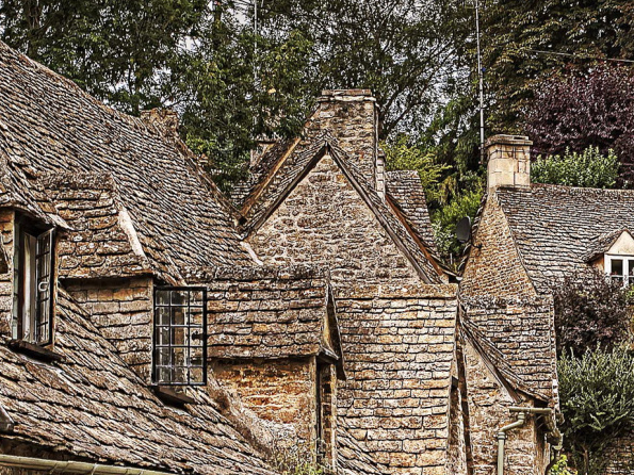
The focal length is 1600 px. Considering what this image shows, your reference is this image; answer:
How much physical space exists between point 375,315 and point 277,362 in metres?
4.87

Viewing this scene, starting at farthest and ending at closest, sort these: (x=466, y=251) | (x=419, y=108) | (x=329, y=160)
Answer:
(x=419, y=108)
(x=466, y=251)
(x=329, y=160)

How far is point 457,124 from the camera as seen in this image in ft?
218

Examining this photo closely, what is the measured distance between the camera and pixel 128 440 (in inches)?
553

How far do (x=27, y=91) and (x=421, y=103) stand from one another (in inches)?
1817

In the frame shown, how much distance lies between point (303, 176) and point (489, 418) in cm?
507

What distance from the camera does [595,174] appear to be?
58.4 meters

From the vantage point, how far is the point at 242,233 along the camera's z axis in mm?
24099

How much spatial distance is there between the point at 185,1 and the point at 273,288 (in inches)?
617

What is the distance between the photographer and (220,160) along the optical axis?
119ft

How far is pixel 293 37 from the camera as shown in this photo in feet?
128

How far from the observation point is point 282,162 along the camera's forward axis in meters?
26.3

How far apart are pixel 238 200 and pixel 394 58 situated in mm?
33030

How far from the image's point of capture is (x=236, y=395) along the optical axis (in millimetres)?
18529

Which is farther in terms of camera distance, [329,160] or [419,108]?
[419,108]

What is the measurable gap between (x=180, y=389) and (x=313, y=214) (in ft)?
23.8

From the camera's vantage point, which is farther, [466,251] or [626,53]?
[626,53]

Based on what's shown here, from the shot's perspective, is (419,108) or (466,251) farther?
(419,108)

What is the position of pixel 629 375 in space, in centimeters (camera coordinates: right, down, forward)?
(775, 341, 3905)

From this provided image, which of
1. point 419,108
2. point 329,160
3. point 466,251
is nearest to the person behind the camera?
point 329,160

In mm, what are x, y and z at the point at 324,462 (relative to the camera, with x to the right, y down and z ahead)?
(88, 2666, 18803)

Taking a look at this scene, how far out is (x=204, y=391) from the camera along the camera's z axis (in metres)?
18.3

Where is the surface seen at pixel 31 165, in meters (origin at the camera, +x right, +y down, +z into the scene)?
(-3.00, -0.74, 17.28)
